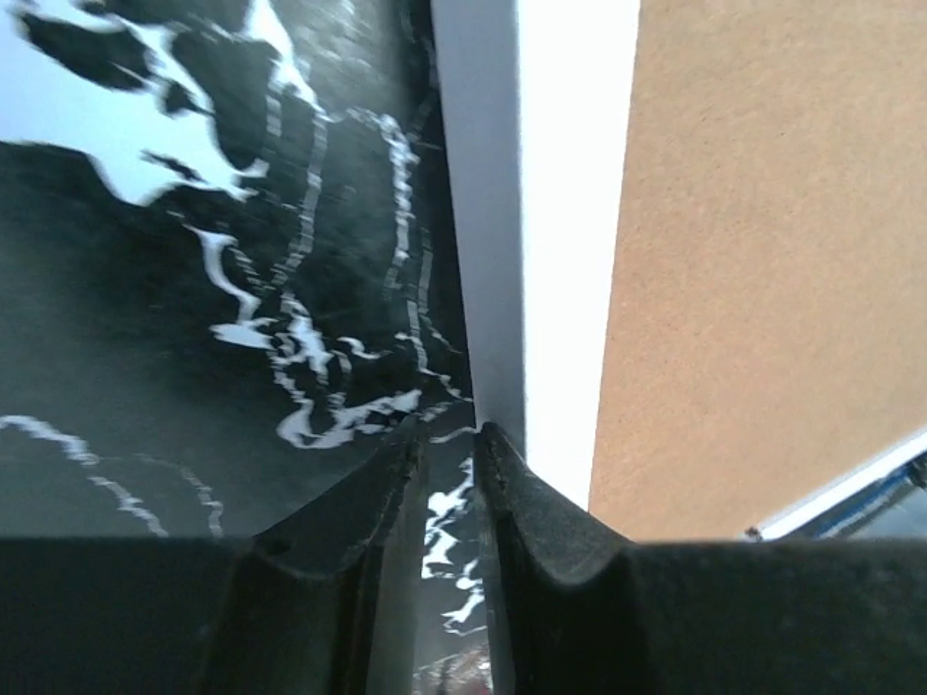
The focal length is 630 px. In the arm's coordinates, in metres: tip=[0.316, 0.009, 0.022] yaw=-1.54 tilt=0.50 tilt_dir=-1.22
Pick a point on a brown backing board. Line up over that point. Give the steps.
Brown backing board: pixel (848, 283)
Where the gripper would land: (441, 416)
Error right in the picture ~ 0.142 m
Error up in the picture ~ -0.002 m
Picture right, in the arm's axes = (cos(yaw), sin(yaw)) = (cos(-1.54), sin(-1.54)) = (0.031, -1.000)
Picture up, in the arm's axes = (-sin(yaw), cos(yaw)) = (1.000, 0.031)
Move = error right * picture right + error up * picture up = 0.142 * (0.031, -1.000) + (-0.002) * (1.000, 0.031) = (0.002, -0.142) m
Target = tip + move = (0.316, 0.009) + (0.002, -0.142) = (0.318, -0.133) m
Distance to move = sqrt(0.002**2 + (-0.142)**2) = 0.142 m
Lined up to begin with (within 0.02 m)? 0.142 >= 0.02, so no
